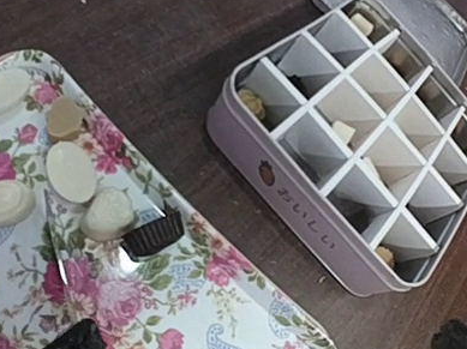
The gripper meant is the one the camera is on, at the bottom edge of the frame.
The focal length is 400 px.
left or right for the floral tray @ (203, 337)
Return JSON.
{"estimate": "left"}
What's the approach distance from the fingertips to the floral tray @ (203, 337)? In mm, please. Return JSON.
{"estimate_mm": 86}
